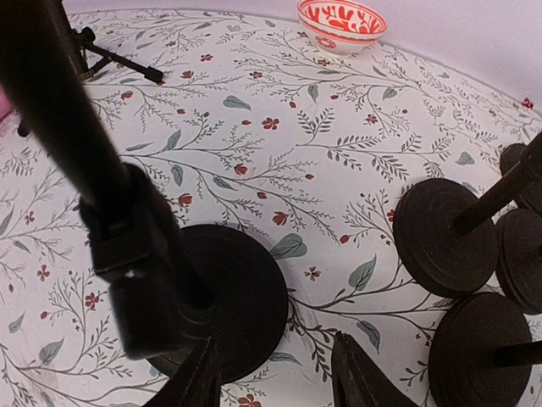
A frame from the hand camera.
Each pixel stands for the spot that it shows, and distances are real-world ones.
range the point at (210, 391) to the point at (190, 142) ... 227 mm
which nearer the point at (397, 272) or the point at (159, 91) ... The point at (397, 272)
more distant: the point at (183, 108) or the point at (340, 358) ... The point at (183, 108)
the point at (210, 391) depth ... 62 mm
